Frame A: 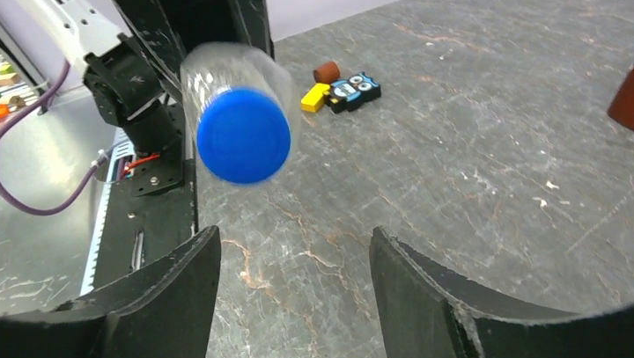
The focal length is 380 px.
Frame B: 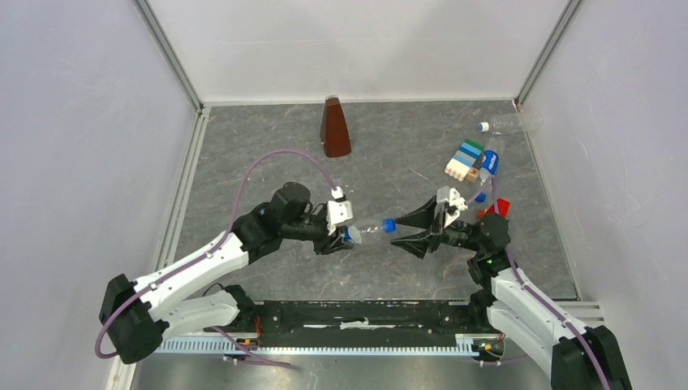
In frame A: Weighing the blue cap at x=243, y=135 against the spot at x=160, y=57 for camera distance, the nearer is the blue cap at x=243, y=135.
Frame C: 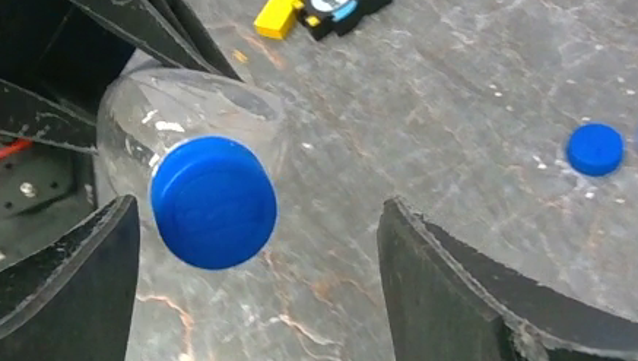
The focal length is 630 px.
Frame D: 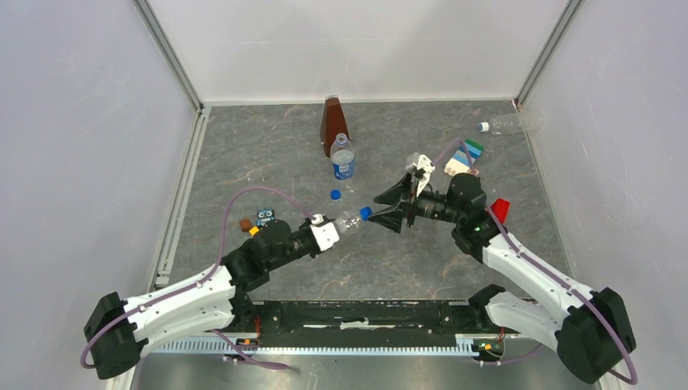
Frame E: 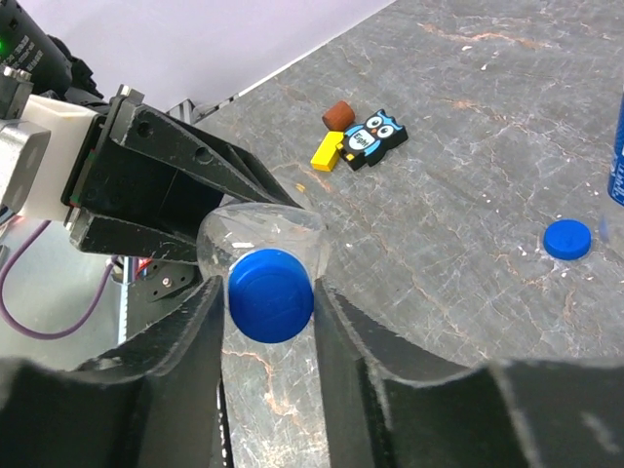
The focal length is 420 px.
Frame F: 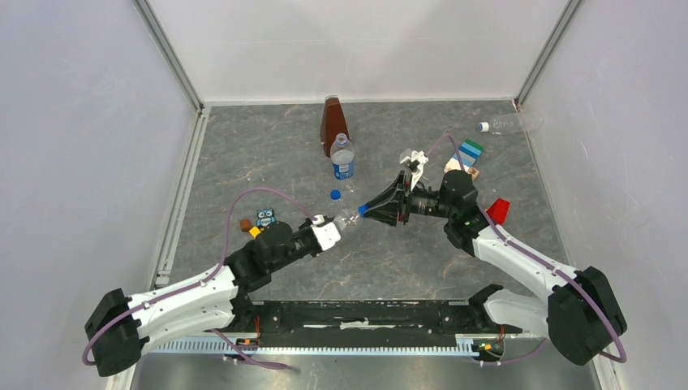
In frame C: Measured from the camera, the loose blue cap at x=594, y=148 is 37.6cm away.
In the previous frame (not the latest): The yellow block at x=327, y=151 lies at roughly 49.4cm from the camera.
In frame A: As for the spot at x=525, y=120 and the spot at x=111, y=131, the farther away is the spot at x=111, y=131.
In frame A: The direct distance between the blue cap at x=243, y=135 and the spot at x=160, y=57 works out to 11.3cm.
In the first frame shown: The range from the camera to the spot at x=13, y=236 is 46.9cm.
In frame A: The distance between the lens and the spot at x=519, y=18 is 59.3cm.
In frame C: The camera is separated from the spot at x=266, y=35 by 50.6cm.
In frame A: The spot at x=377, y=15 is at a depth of 70.0cm.
